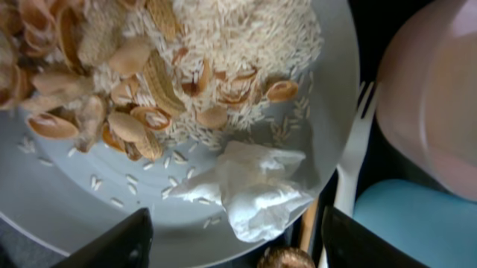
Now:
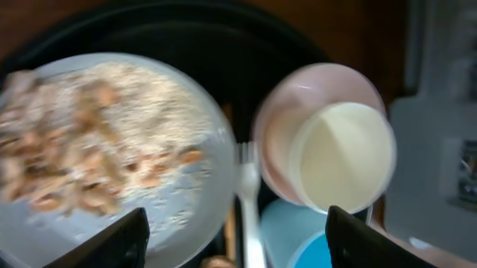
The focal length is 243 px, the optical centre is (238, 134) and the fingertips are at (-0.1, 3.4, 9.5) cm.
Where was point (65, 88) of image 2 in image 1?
out of view
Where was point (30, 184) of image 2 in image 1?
[27, 83]
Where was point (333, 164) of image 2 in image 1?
out of view
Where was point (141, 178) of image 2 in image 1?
[201, 110]
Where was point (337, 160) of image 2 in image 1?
out of view
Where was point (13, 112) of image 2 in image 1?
out of view
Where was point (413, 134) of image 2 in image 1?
out of view
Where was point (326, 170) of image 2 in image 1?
out of view
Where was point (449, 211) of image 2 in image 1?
out of view
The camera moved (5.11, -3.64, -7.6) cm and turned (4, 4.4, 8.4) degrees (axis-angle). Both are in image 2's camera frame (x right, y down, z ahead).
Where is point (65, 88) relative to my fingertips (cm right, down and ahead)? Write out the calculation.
Same point in image 1: out of view, so can't triangulate
Depth by eye ≈ 17.1 cm
Right of the camera ≈ -12.4 cm
Down from the camera ≈ -3.3 cm
Offset = (right, down, depth) - fingertips = (-12.4, -3.3, 17.1) - (-0.1, 3.4, 9.5) = (-12.3, -6.7, 7.6) cm
If I closed now, would that point be between the fingertips? no
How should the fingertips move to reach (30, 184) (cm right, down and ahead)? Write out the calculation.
Same point in image 1: (27, 83)
Lens distortion: small
Corrected for the turn = (27, 83) rotated by (-4, -4.4, -8.4) degrees = (-11, 132)
Parallax in y = 132 - 184 = -52 px
Pixels from centre = 132 - 134 = -2 px
Depth = (focal length * move down - pixels from centre * move ahead) / parallax = (243 * (-3.64) - (-2) * (-7.6)) / (-52) = (-884.52 - 15.2) / (-52) = -899.72 / (-52) = 17.3 cm
Right of the camera ≈ -15.0 cm
Down from the camera ≈ 3.6 cm
Offset = (right, down, depth) - fingertips = (-15.0, 3.6, 17.3) - (-0.1, 3.4, 9.5) = (-14.9, 0.2, 7.8) cm
If I closed now, would that point be between the fingertips? no
